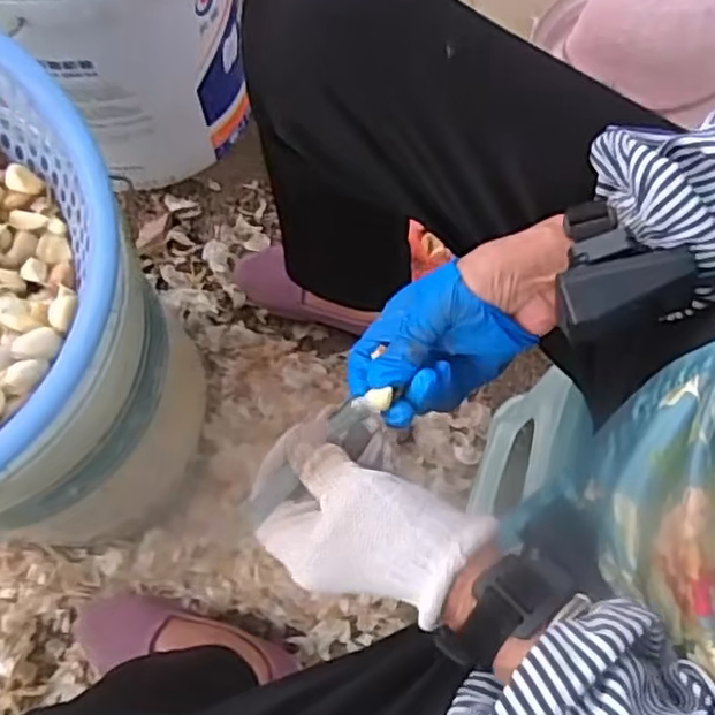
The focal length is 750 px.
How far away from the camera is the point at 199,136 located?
2.894ft

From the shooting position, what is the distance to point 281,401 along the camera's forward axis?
30.42 inches

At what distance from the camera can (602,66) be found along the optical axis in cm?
88.3

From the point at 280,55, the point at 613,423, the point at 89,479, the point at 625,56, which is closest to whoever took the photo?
the point at 613,423

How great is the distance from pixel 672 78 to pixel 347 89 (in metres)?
0.588

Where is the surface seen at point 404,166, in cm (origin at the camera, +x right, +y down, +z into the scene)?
(3.1, -11.4, 45.7)

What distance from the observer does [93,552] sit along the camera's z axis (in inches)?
31.62

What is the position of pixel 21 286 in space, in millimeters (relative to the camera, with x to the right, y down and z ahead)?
(-221, -46, 533)

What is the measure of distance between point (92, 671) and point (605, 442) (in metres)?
0.602

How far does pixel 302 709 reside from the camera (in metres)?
0.357

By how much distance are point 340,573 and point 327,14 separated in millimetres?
309

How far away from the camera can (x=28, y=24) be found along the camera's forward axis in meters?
0.650

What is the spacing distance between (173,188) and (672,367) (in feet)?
2.307

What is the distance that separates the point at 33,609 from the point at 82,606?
0.044m

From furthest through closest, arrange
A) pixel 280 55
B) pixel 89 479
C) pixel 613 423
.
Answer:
1. pixel 89 479
2. pixel 280 55
3. pixel 613 423

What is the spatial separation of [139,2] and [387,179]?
0.332 metres

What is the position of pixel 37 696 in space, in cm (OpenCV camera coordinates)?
(-31.0, 33.5, 76.9)

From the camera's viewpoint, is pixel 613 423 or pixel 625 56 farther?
pixel 625 56

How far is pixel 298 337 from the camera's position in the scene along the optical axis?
0.879m

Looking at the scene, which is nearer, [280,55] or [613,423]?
[613,423]

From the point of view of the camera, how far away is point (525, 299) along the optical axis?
0.408m

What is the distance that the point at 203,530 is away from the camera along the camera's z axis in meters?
0.783

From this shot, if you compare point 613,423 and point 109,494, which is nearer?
point 613,423
